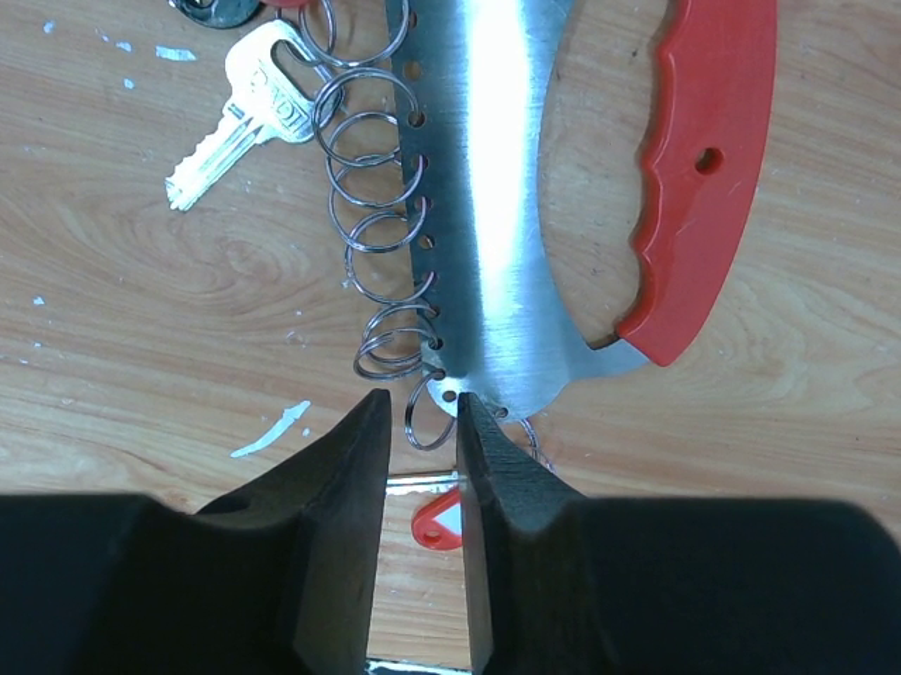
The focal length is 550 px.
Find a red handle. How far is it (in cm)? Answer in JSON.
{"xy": [701, 161], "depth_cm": 13.6}
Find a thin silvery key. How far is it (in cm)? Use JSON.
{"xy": [268, 108], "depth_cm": 12.8}
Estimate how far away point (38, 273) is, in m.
0.14
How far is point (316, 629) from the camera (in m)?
0.07
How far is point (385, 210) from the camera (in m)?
0.14
